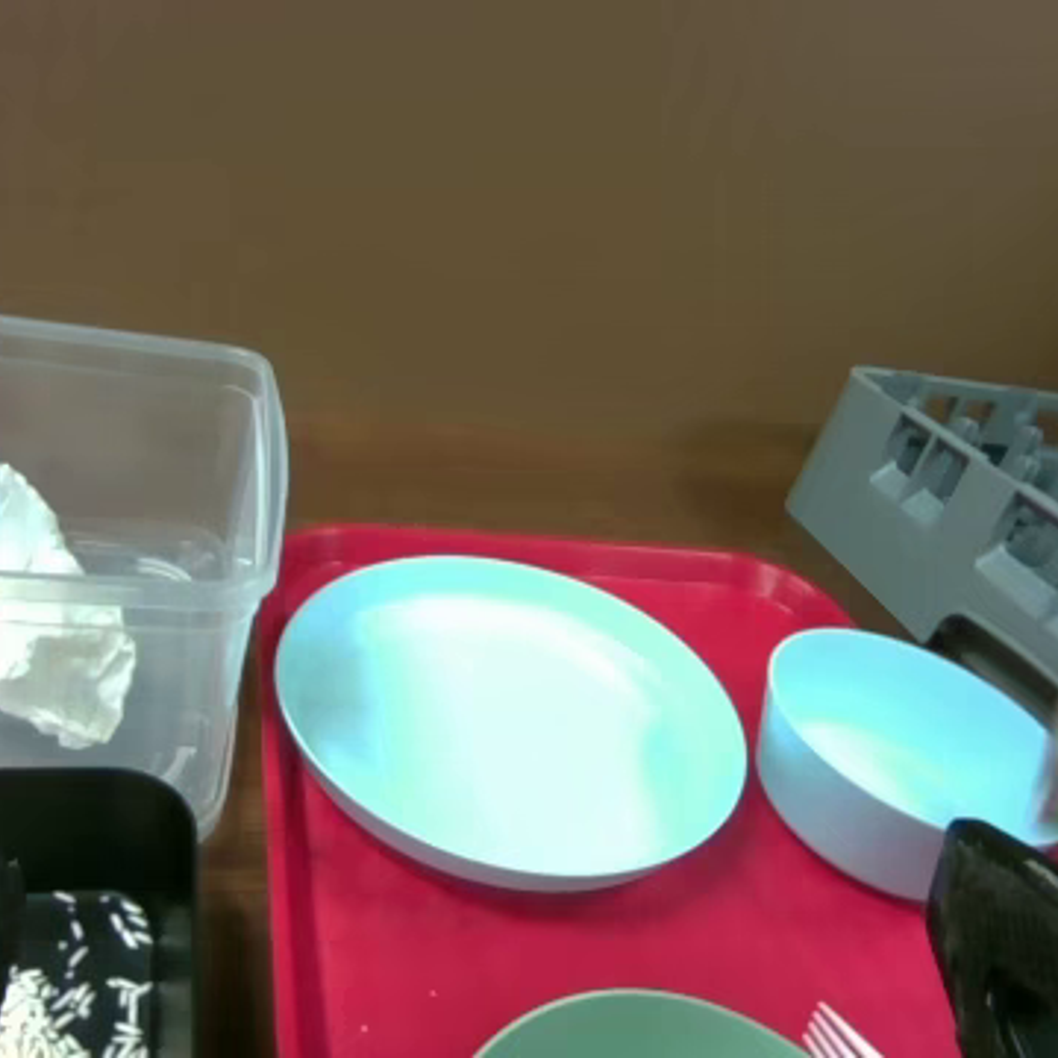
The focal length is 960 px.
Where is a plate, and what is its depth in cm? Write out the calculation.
Location: (515, 724)
Edges: (281, 649), (735, 801)
Size in the image = √((735 − 281)² + (801 − 649)²) = 479 px
Real size ≈ 18.1 cm
Distance = focal length × real size ÷ size in the image = 960 × 18.1 ÷ 479 = 36.3 cm
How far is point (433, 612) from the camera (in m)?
0.434
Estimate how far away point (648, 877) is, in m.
0.332
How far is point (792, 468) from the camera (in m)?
0.705
